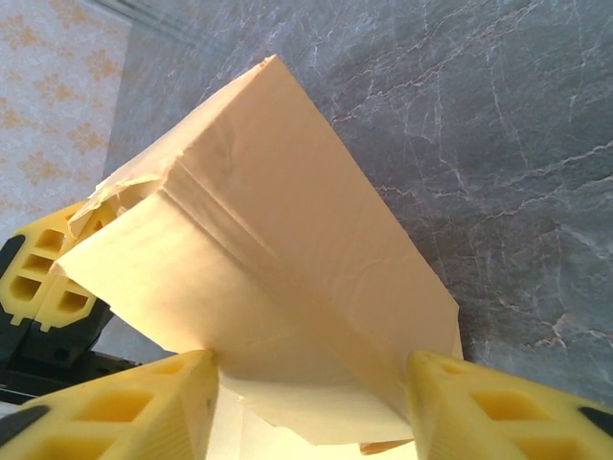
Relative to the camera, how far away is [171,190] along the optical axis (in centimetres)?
6.3

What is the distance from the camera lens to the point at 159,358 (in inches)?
13.79

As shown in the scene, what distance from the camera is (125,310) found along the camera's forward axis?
8.7 cm

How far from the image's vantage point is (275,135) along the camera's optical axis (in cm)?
8.5

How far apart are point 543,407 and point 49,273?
0.191m

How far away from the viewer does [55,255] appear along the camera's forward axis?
0.174 meters

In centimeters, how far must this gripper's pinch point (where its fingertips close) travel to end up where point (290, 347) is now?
1.2

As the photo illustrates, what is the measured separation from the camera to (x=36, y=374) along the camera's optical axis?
162mm

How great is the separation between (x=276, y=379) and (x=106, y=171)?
26.56 inches

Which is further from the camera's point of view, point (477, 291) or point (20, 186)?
point (20, 186)

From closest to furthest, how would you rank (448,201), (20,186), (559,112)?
1. (559,112)
2. (448,201)
3. (20,186)

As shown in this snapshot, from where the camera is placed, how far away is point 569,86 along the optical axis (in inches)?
4.82

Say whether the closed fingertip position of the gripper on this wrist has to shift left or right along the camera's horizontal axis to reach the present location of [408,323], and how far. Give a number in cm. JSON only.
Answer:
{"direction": "right", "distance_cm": 2.7}

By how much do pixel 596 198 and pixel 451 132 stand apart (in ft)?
0.191

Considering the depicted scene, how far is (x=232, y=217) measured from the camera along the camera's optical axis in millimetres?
69

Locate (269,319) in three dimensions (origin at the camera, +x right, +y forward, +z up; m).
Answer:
(-0.009, 0.080, -0.020)

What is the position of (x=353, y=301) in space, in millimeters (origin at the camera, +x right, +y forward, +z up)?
(10, 89, -18)

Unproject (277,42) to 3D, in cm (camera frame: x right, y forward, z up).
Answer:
(-2.4, 27.1, 13.4)

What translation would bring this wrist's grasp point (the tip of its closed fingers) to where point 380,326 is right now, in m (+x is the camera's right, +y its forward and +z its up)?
(0.017, 0.001, 0.010)

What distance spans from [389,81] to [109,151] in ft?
2.019

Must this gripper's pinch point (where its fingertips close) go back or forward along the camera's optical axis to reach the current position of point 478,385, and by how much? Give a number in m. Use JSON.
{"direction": "back", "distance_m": 0.022}

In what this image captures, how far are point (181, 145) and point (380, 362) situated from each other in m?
0.067

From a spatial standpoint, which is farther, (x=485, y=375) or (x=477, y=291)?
(x=477, y=291)

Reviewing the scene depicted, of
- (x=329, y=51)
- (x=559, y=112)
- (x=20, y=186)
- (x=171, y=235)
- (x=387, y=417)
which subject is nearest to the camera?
(x=171, y=235)

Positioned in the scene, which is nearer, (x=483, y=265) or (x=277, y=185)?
(x=277, y=185)

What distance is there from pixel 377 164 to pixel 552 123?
7.4 cm

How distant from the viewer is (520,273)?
12.6 cm
